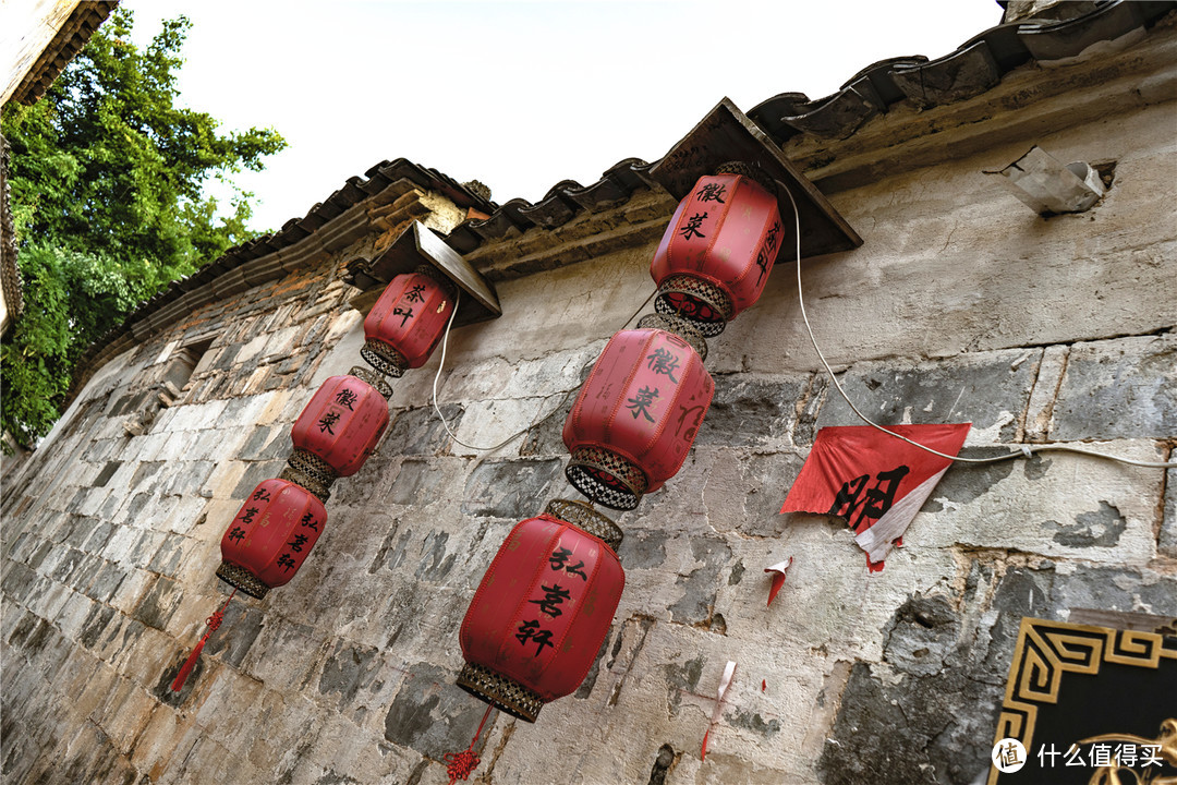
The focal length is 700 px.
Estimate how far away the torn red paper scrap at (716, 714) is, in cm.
206.1
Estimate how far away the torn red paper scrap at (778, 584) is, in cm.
215.2
